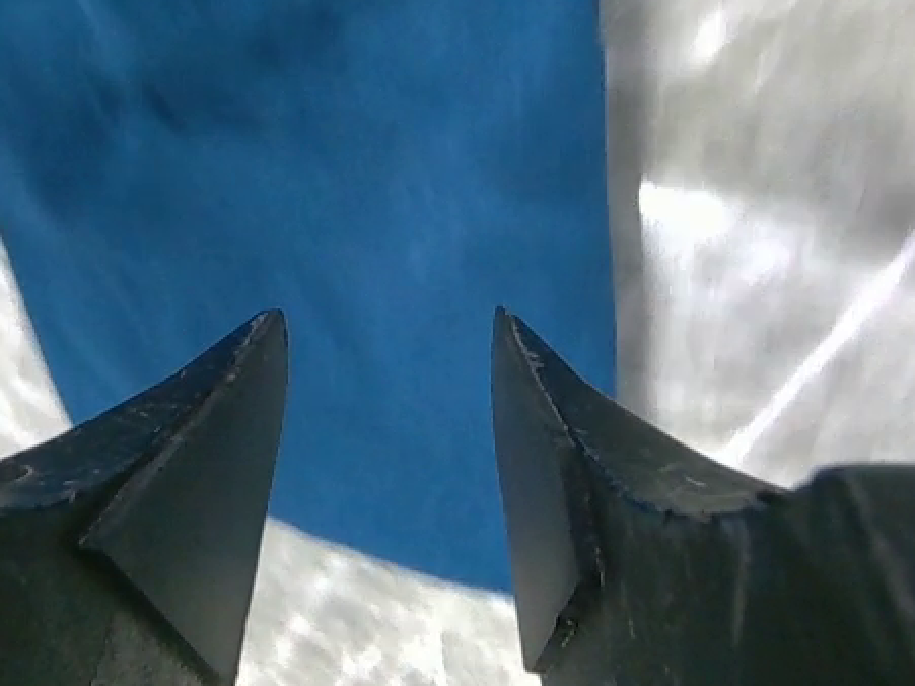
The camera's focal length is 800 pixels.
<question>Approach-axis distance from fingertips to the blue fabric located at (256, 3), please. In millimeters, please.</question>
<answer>98 mm forward.</answer>
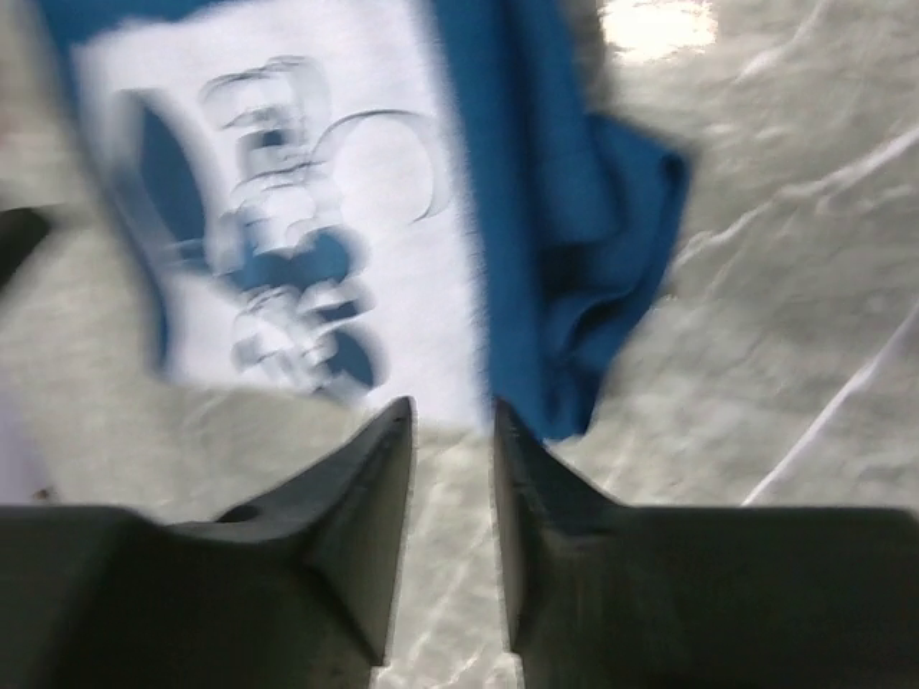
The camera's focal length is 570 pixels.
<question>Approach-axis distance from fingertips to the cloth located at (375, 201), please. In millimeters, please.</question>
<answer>66 mm forward.</answer>
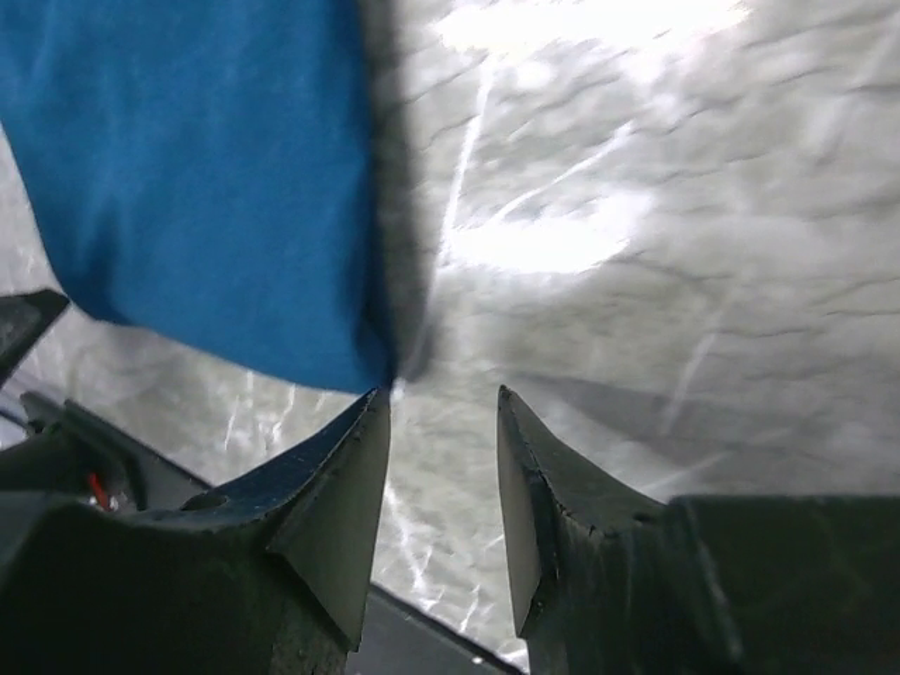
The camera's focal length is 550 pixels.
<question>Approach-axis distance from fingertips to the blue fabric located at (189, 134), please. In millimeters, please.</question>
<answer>98 mm forward.</answer>
